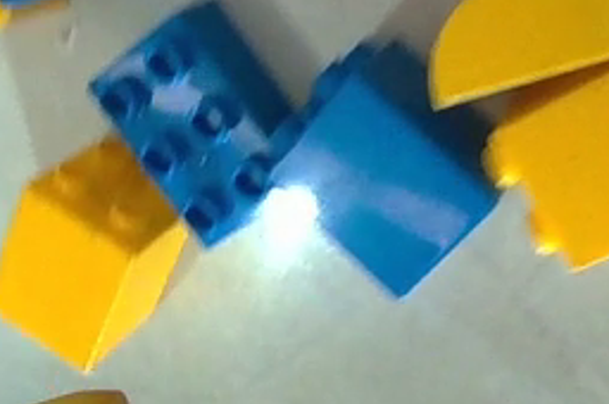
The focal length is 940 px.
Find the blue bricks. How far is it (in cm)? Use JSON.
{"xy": [319, 153], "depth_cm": 18.8}
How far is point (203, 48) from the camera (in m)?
0.205
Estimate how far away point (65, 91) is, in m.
0.241
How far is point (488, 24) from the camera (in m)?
0.171
